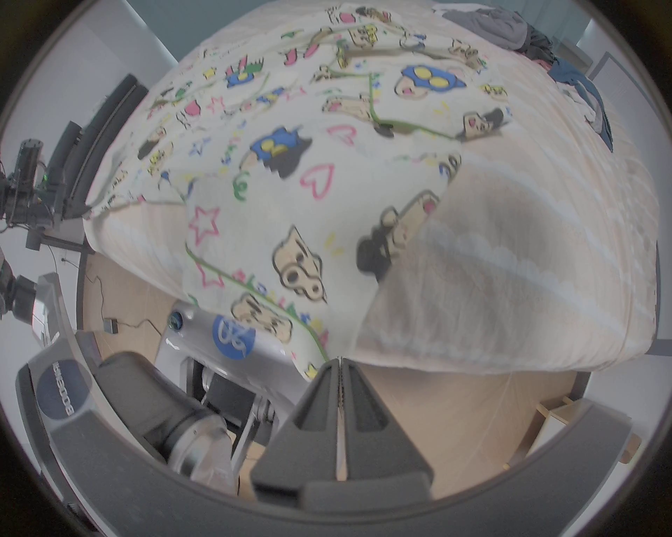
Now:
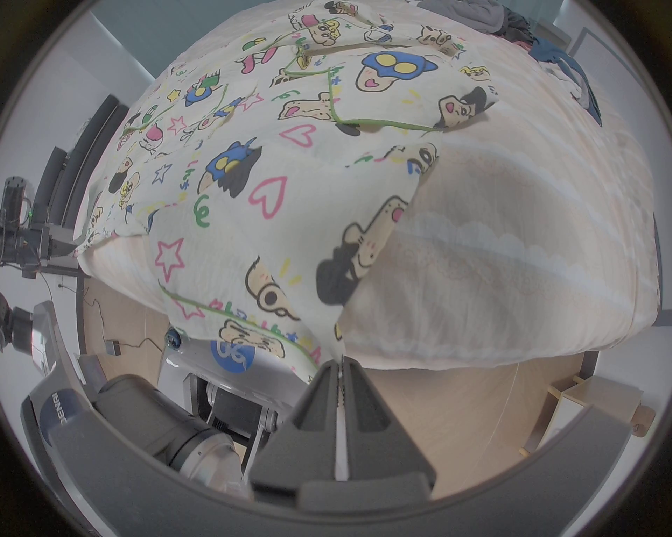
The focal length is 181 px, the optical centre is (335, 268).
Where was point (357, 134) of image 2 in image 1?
[391, 135]
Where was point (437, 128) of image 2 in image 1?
[458, 137]
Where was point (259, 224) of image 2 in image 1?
[308, 203]
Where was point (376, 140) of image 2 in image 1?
[408, 142]
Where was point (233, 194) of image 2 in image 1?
[282, 175]
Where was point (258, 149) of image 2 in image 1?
[308, 138]
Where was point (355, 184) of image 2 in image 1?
[393, 177]
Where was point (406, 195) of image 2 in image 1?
[437, 191]
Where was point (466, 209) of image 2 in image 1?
[481, 212]
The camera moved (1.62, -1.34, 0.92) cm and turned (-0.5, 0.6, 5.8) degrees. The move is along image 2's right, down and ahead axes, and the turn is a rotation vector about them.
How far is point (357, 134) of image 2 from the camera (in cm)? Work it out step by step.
In image 1: (391, 135)
Lens distortion: too large to triangulate
Depth ≈ 9.6 cm
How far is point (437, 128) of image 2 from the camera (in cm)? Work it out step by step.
In image 1: (458, 137)
Lens distortion: too large to triangulate
Depth ≈ 9.7 cm
